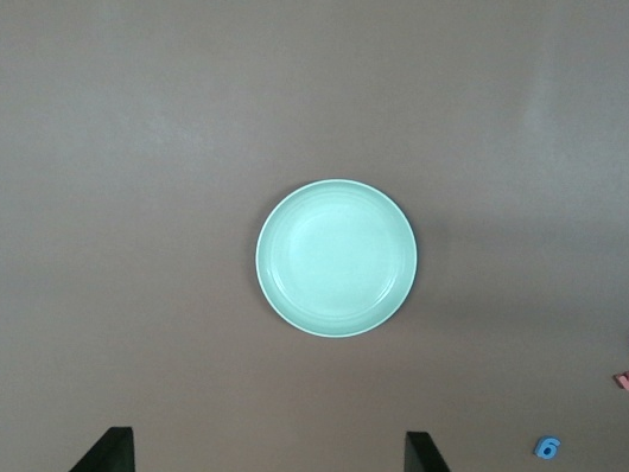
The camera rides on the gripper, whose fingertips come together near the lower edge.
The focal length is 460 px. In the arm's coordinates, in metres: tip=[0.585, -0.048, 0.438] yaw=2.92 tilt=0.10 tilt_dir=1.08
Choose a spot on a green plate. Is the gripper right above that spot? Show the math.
Green plate: at (336, 250)
Where the gripper would land: (300, 266)
Error right in the image: about 0.047 m
Error up in the image: about 0.020 m
Image right, in the arm's axes = (cos(yaw), sin(yaw)) = (cos(2.92), sin(2.92)) = (-0.976, 0.220)
Image up, in the arm's axes = (-sin(yaw), cos(yaw)) = (-0.220, -0.976)
Move = error right * image right + error up * image up = 0.047 * (-0.976, 0.220) + 0.020 * (-0.220, -0.976) = (-0.050, -0.009) m
Goal = tip + move = (0.585, -0.048) + (-0.050, -0.009) = (0.535, -0.057) m
Length of the move = sqrt((-0.050)^2 + (-0.009)^2) = 0.051 m
Lined up (within 0.02 m)? 0.051 >= 0.02, so no
